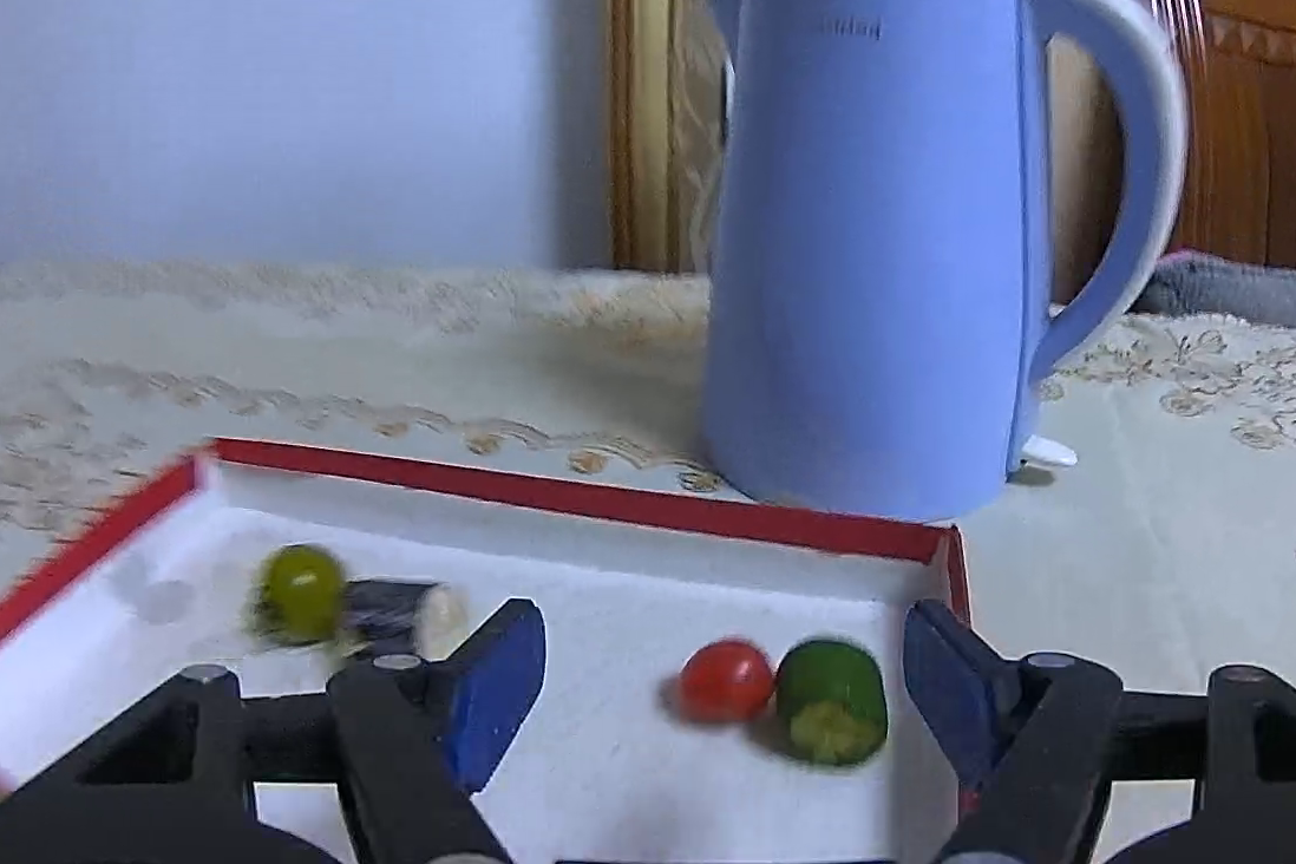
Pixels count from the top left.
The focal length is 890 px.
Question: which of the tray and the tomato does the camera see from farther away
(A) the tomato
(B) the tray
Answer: B

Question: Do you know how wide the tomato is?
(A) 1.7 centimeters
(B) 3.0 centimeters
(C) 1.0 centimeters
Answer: B

